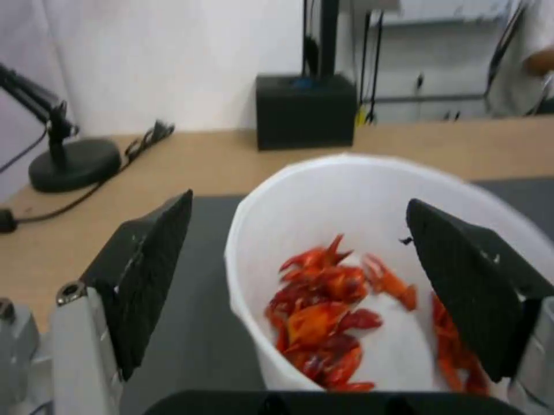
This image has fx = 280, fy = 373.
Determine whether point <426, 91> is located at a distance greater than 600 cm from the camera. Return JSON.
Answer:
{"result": false}
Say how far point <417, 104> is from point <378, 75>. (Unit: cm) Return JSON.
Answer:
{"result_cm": 49.7}
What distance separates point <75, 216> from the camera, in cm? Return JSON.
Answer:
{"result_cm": 43.7}
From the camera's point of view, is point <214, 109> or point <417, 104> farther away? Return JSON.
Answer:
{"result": "point <417, 104>"}
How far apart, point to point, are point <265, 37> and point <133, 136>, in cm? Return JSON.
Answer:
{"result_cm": 37.1}
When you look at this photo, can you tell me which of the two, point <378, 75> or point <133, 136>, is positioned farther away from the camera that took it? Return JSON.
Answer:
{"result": "point <378, 75>"}
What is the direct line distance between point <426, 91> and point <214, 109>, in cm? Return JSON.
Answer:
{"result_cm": 288.8}
